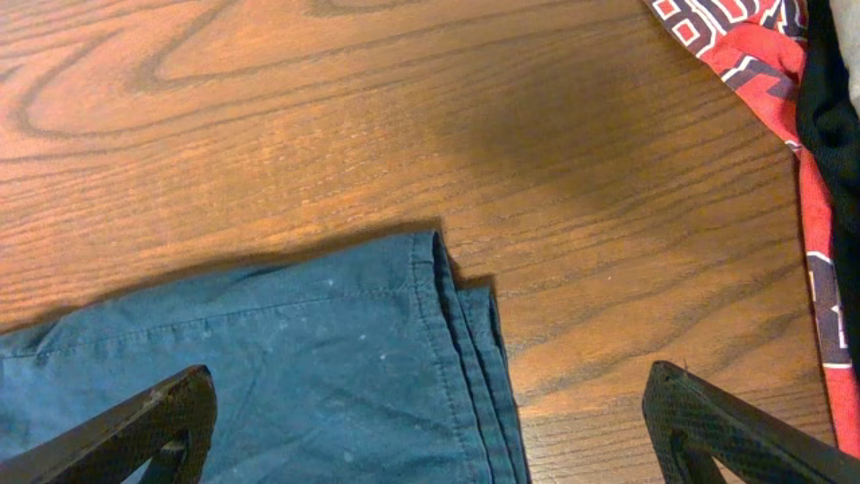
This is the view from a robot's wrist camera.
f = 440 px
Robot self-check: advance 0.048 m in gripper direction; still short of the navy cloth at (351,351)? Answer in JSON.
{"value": true}
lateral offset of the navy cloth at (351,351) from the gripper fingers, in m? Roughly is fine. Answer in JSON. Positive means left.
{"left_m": 0.04}
